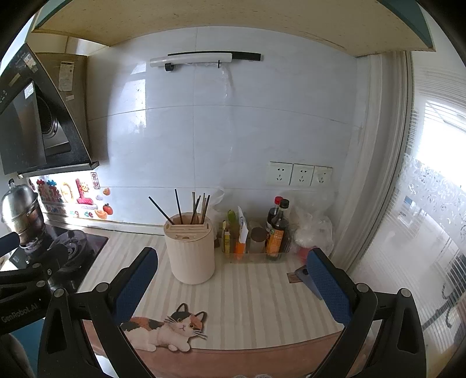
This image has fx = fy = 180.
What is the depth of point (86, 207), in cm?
68.5
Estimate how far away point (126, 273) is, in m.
0.075
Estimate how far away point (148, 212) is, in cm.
69.0
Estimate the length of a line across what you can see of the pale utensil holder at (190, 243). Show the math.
Physical size ≈ 14.4 cm
Edge pixels: (166, 251), (214, 245)
Size in the image = √((214 - 166)² + (251 - 245)²) = 48 px
